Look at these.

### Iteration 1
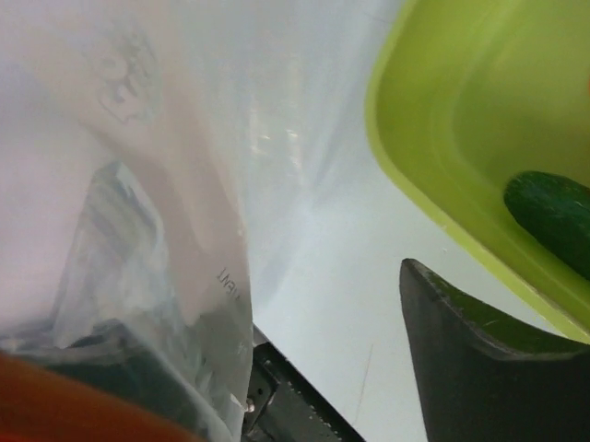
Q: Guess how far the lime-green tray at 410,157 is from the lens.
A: approx. 249 mm
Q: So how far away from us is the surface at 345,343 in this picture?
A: approx. 336 mm
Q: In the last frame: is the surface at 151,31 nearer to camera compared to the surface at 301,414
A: no

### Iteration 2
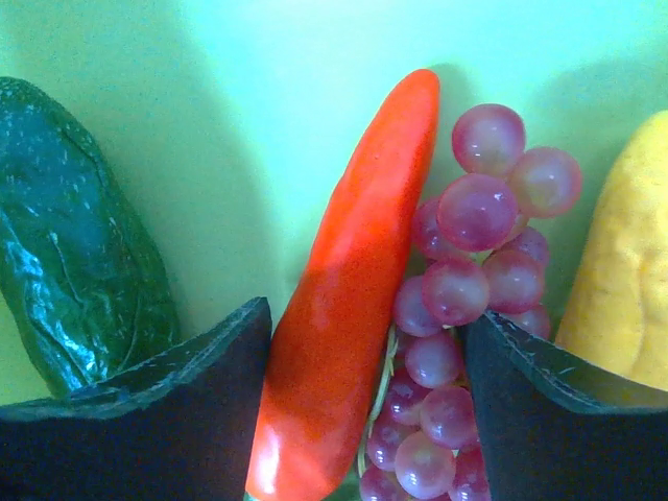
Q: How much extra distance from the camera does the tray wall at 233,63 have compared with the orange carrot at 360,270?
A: approx. 20 mm
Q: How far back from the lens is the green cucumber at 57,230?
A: approx. 120 mm
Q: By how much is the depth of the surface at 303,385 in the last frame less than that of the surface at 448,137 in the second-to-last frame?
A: 161 mm
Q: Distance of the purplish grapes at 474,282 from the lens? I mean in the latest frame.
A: approx. 106 mm
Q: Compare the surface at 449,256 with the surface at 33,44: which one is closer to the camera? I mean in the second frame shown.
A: the surface at 449,256
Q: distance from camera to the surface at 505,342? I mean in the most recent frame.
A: approx. 97 mm
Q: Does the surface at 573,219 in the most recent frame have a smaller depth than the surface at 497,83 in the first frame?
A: yes
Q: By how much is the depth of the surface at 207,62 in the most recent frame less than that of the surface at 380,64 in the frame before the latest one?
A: 95 mm
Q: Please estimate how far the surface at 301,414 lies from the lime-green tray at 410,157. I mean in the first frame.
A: approx. 254 mm
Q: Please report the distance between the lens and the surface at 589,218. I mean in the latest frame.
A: approx. 144 mm
